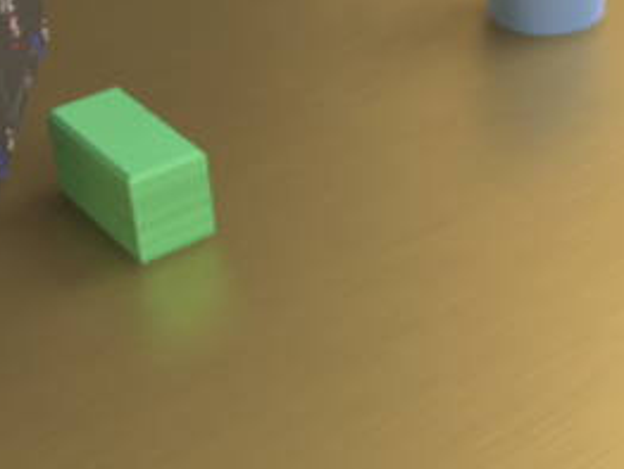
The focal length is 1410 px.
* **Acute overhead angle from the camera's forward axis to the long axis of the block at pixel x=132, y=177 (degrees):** 32
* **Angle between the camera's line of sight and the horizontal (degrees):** 35
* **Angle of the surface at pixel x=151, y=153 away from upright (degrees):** 89
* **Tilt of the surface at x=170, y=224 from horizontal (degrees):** 90
